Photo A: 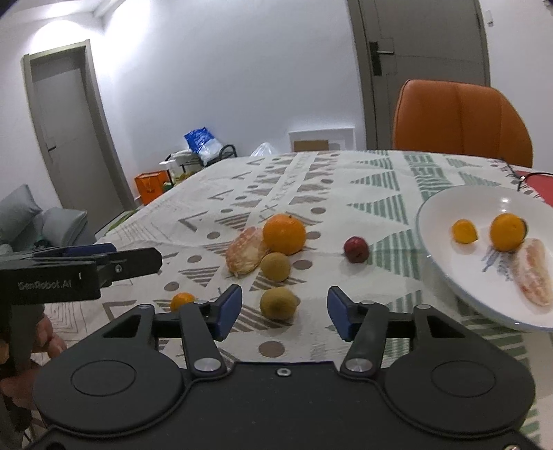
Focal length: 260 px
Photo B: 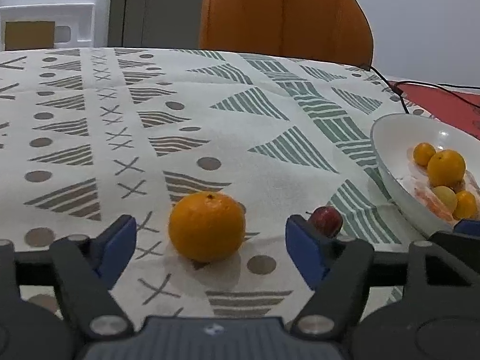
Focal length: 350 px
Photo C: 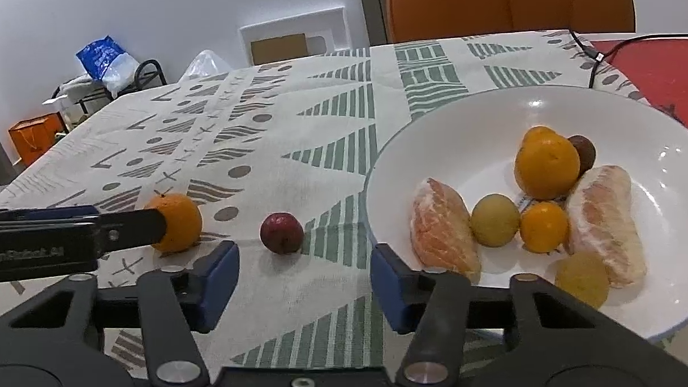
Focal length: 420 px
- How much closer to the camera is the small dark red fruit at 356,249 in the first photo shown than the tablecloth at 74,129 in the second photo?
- 5.2cm
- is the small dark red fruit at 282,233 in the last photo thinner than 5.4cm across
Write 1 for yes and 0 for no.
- 1
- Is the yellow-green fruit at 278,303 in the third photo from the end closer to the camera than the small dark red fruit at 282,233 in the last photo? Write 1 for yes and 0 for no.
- 1
